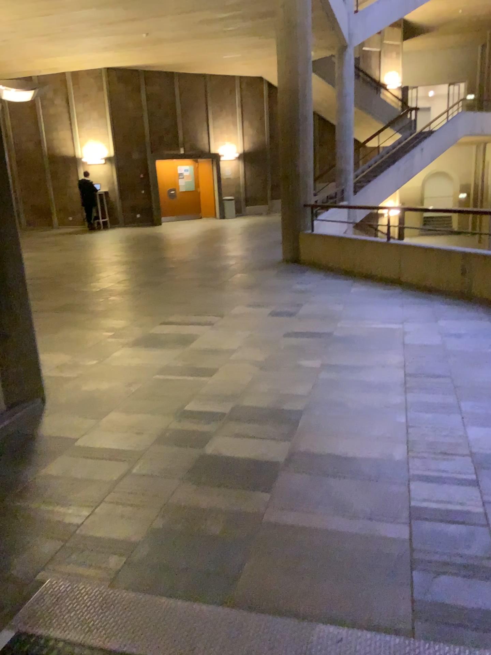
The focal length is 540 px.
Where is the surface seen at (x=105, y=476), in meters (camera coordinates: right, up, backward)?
(-0.69, -0.77, -2.69)

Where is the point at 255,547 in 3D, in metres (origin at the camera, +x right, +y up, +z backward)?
(0.04, -0.89, -2.13)

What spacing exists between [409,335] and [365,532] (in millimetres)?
2753

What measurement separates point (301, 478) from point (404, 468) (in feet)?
1.68

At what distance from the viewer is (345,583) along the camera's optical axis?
1927mm

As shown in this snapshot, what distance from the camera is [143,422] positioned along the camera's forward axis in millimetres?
3285

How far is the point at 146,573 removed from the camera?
2.01 m

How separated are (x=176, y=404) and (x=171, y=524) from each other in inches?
50.4

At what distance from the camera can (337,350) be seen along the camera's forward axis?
4410 millimetres

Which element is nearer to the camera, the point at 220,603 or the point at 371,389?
the point at 220,603

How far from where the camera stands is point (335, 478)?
2592 millimetres

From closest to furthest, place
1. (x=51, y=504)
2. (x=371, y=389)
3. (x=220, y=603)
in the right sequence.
(x=220, y=603) → (x=51, y=504) → (x=371, y=389)

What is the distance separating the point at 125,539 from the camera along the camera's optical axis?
2203mm

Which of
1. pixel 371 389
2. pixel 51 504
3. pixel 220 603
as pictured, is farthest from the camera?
pixel 371 389

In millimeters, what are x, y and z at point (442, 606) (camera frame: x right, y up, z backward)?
(659, -951, -1803)

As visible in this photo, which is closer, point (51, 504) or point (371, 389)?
point (51, 504)

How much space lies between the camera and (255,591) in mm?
1908

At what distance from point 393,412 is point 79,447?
1.84 m

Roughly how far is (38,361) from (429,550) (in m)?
3.46

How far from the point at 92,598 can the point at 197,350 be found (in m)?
2.80

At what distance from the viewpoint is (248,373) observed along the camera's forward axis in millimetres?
4016

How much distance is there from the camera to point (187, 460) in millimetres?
2811
